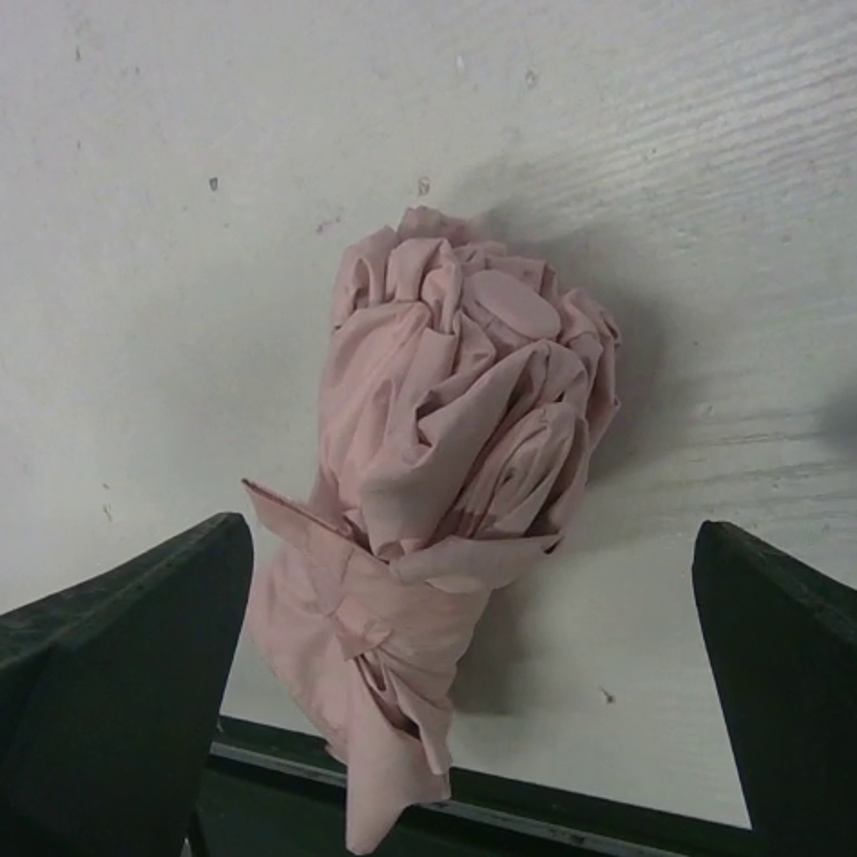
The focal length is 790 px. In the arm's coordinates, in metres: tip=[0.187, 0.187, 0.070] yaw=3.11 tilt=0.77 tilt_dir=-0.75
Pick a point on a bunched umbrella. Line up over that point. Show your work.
Bunched umbrella: pixel (459, 435)
Spot straight below the gripper: (527, 492)
Gap right in the picture ≈ -0.009 m
Gap up in the picture ≈ 0.014 m
Picture right, in the arm's axes = (cos(yaw), sin(yaw)) = (cos(3.11), sin(3.11)) = (-1.000, 0.032)
Picture up, in the arm's axes = (-sin(yaw), cos(yaw)) = (-0.032, -1.000)
Move = gap right × picture right + gap up × picture up = -0.009 × (-1.000, 0.032) + 0.014 × (-0.032, -1.000) = (0.009, -0.014) m
Goal = tip + move = (0.187, 0.187) + (0.009, -0.014) = (0.196, 0.173) m
Distance to move = √(0.009² + (-0.014)²) = 0.017 m
Lined up before moving (within 0.02 m)? 0.017 < 0.02, so yes
